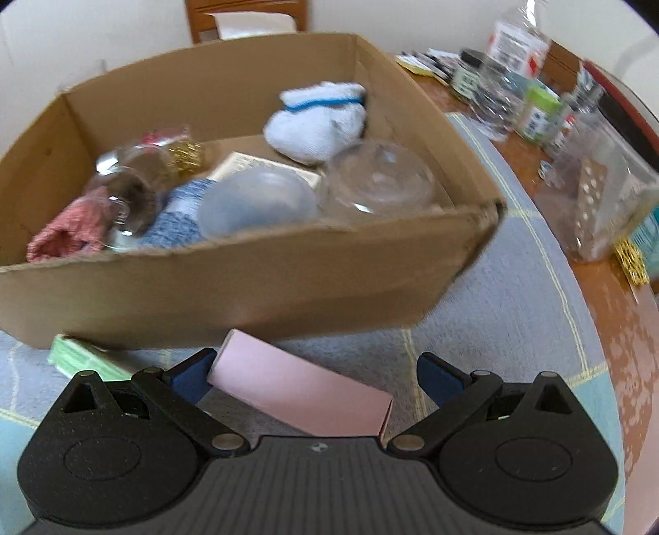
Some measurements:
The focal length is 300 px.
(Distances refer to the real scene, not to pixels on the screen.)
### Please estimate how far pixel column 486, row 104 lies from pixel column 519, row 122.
8 cm.

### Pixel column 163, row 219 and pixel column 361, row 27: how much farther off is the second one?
63 cm.

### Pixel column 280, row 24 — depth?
27 cm.

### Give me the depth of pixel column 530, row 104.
28 cm.

